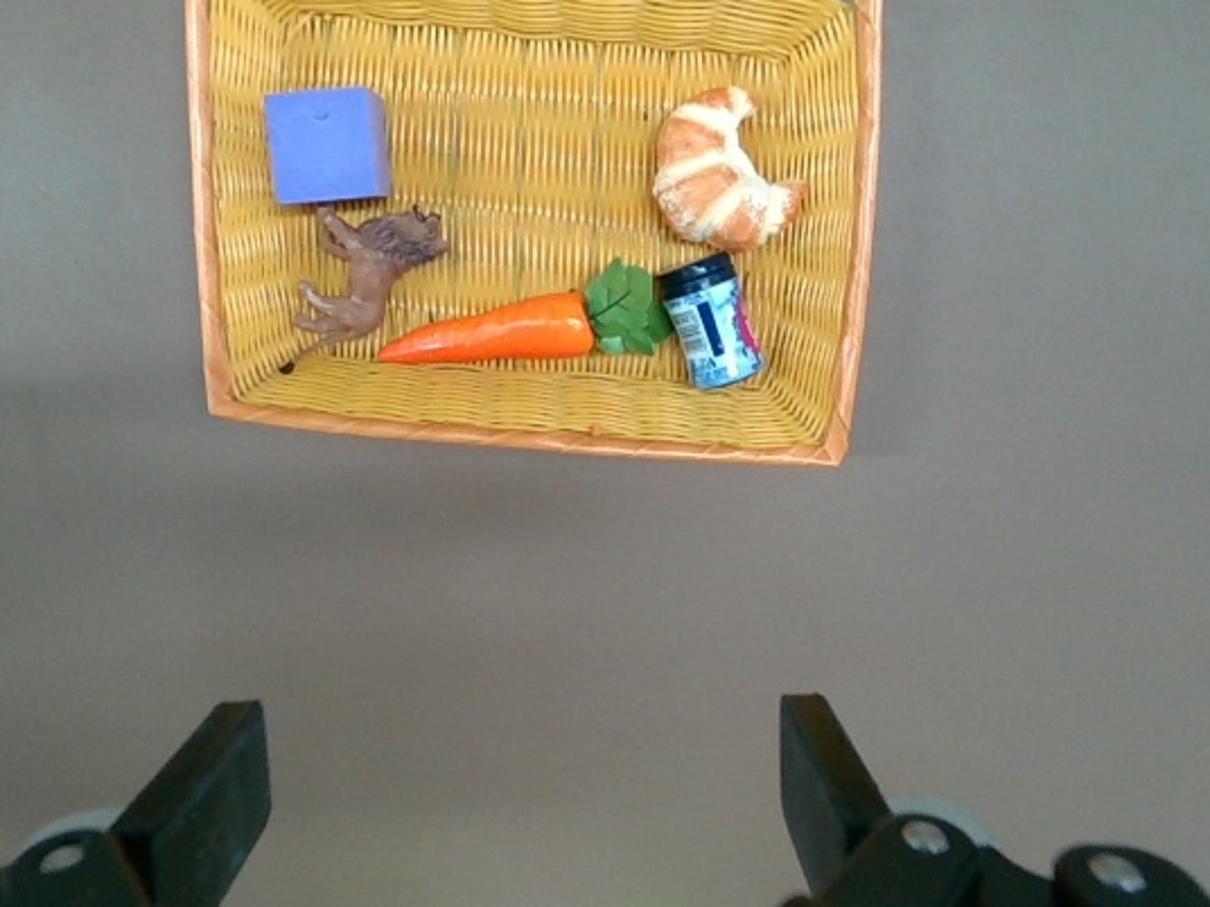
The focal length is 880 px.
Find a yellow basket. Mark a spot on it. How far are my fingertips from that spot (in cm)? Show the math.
Where the fingertips would meet: pixel (528, 709), depth ≈ 16.4 cm
Yellow basket: pixel (527, 66), depth ≈ 54.7 cm
Ahead = object depth − fingertip depth = 54.7 − 16.4 = 38.3 cm
Right of the fingertips ≈ -2.6 cm
Down from the fingertips ≈ -26.4 cm
Straight-line distance = √(ahead² + right² + down²) = √(38.3² + (-2.6)² + (-26.4)²) = 46.6 cm
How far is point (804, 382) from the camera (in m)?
0.554
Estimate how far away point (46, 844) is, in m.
0.104
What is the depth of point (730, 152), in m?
0.519
